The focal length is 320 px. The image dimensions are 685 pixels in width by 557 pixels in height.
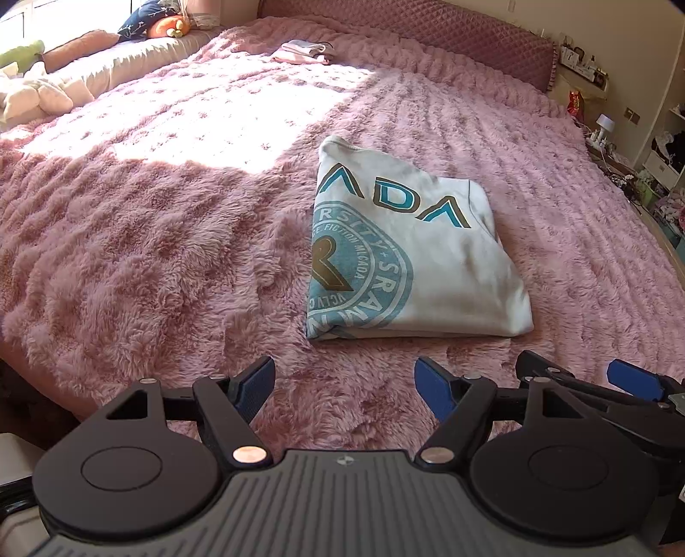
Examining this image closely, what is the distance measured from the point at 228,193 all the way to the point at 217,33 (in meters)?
1.666

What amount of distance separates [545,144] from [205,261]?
1223 mm

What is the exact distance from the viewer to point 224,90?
29.53 inches

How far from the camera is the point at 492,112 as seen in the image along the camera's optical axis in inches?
43.70

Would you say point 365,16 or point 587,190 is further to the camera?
point 365,16

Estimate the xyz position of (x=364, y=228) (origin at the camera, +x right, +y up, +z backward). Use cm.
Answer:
(2.3, 6.8, -37.0)

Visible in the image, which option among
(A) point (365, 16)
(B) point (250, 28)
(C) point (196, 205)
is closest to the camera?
(C) point (196, 205)

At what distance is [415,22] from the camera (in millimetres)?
1537

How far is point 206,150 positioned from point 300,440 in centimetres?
49.6

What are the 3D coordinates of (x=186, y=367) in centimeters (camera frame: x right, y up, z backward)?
(-14.2, -7.2, -25.5)

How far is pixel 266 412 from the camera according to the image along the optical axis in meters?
0.245

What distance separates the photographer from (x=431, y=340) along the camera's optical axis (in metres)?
0.319

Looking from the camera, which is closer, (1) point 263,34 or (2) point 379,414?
(2) point 379,414

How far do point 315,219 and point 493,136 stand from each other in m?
0.745

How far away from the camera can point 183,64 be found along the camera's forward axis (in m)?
1.044

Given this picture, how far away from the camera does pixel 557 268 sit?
433mm

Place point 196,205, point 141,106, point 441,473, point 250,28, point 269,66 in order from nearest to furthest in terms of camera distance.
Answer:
point 441,473 → point 196,205 → point 141,106 → point 269,66 → point 250,28

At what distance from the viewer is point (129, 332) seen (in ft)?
0.831

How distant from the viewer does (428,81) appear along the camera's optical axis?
1.300 meters

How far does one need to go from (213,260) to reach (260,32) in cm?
174.4

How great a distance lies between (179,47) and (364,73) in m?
0.923

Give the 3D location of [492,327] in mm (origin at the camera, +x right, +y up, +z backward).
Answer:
(162, -45, -322)

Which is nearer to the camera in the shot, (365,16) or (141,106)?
(141,106)
